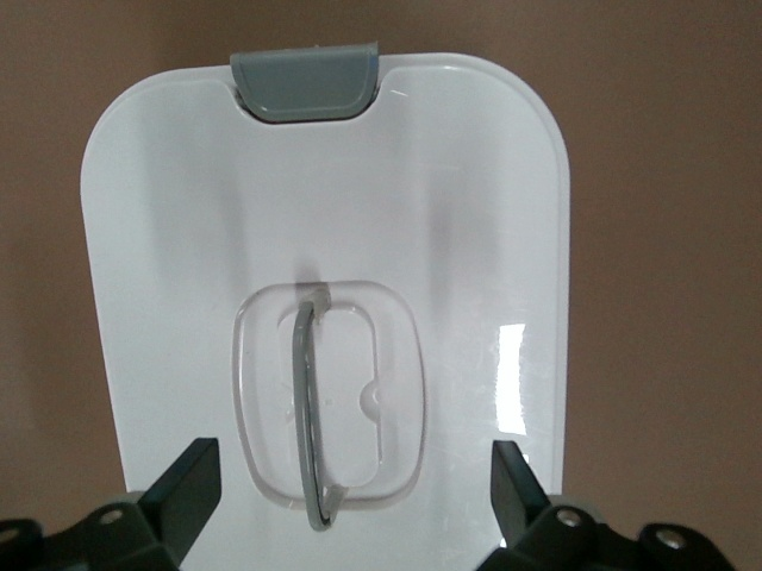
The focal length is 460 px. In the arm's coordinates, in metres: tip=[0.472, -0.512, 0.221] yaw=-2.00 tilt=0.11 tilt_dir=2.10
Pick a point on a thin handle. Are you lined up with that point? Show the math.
Thin handle: at (322, 506)
Spot straight below the gripper: (373, 388)
Gap right in the image ≈ -0.026 m
Gap up in the image ≈ -0.057 m
Image right, in the arm's axes = (cos(yaw), sin(yaw)) = (cos(-2.00), sin(-2.00)) = (-0.416, -0.909)
Image up, in the arm's axes = (-sin(yaw), cos(yaw)) = (0.909, -0.416)
Move = gap right · image right + gap up · image up = -0.026 · (-0.416, -0.909) + (-0.057) · (0.909, -0.416) = (-0.041, 0.047) m
Target = tip + move = (0.472, -0.512) + (-0.041, 0.047) = (0.431, -0.465) m
Length of the move = √((-0.041)² + 0.047²) = 0.062 m
Lined up (within 0.02 m)? 0.062 ≥ 0.02, so no
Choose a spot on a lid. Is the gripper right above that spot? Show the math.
Lid: at (331, 297)
Spot straight below the gripper: (373, 388)
Gap right in the image ≈ -0.018 m
Gap up in the image ≈ 0.048 m
Image right, in the arm's axes = (cos(yaw), sin(yaw)) = (cos(-2.00), sin(-2.00)) = (-0.416, -0.909)
Image up, in the arm's axes = (-sin(yaw), cos(yaw)) = (0.909, -0.416)
Move = gap right · image right + gap up · image up = -0.018 · (-0.416, -0.909) + 0.048 · (0.909, -0.416) = (0.051, -0.004) m
Target = tip + move = (0.472, -0.512) + (0.051, -0.004) = (0.523, -0.516) m
Length of the move = √(0.051² + (-0.004)²) = 0.051 m
Lined up (within 0.02 m)? 0.051 ≥ 0.02, so no
